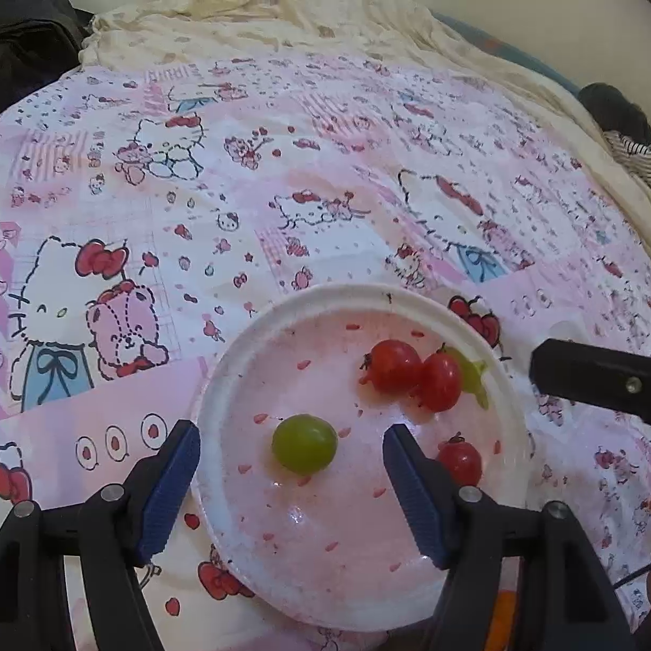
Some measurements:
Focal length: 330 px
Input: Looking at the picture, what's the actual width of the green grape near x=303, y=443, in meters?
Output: That'd be about 0.033 meters.
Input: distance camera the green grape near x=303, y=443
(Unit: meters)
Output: The camera is 0.156 meters from the green grape near x=303, y=443.
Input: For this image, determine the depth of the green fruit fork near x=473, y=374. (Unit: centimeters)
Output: I'd estimate 19.5 centimeters.
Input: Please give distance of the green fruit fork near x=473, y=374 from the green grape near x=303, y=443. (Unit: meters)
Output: Roughly 0.125 meters.
